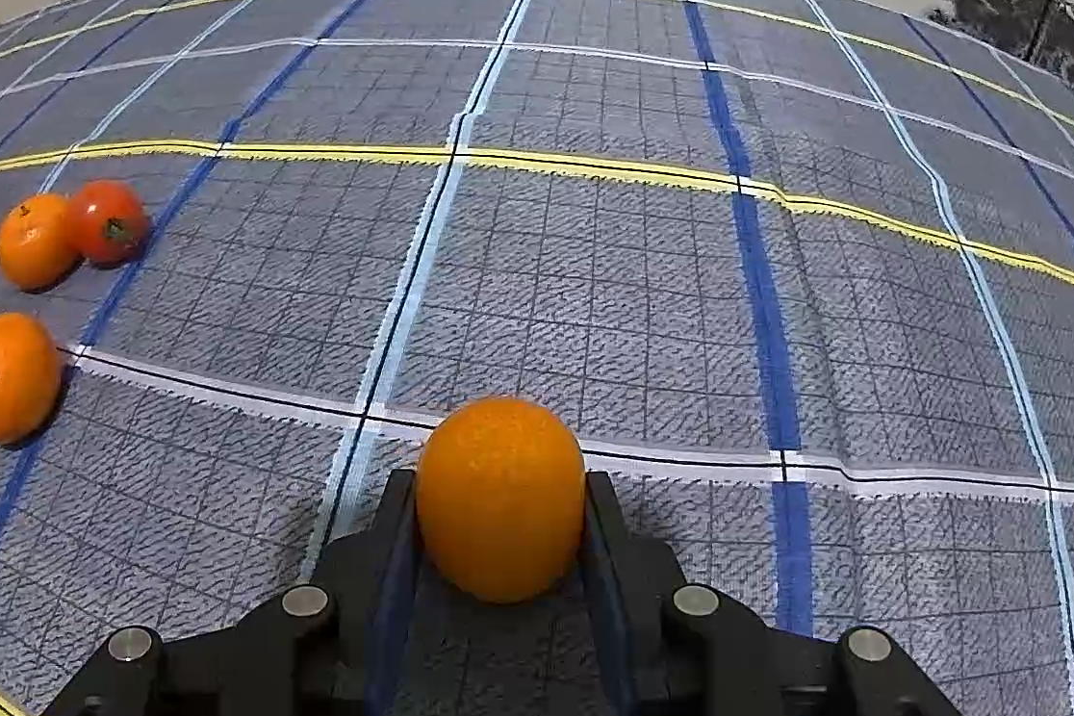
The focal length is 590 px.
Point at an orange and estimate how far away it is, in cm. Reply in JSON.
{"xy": [499, 472], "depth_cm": 9.9}
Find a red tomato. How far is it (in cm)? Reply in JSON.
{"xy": [109, 223], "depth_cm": 17.0}
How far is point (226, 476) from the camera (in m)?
0.135
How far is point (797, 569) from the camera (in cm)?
11.5
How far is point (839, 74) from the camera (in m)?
0.271
